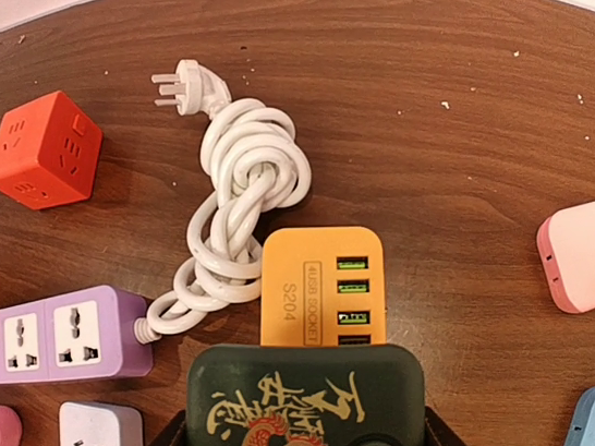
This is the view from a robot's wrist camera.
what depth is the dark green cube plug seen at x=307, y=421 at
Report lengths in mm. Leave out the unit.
71
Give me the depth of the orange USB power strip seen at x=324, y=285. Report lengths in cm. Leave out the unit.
14.2
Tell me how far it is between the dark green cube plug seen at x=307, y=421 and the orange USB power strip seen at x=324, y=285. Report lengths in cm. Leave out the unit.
7.4
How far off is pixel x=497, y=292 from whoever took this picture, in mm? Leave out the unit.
175
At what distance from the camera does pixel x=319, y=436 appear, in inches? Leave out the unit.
2.7
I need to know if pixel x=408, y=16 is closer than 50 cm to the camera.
Yes.
